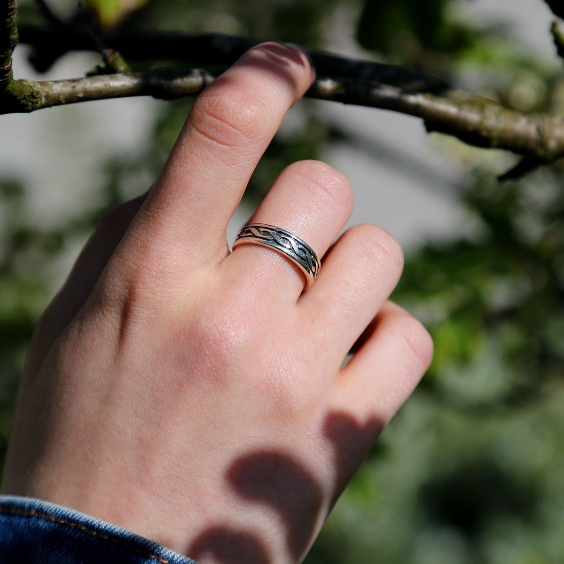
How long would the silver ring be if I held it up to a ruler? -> 2.0 cm
